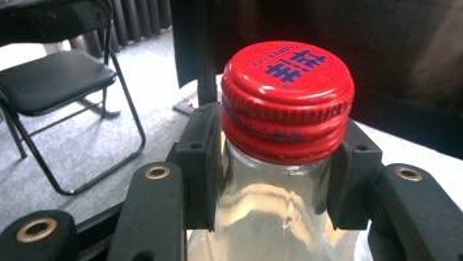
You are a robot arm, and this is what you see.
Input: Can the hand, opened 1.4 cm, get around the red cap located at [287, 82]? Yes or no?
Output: No.
